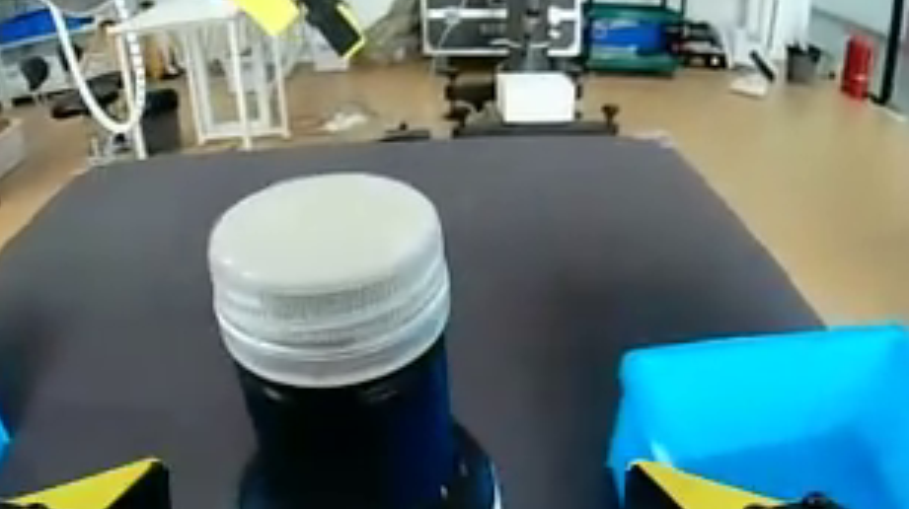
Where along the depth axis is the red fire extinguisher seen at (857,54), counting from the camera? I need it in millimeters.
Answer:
3298 mm.
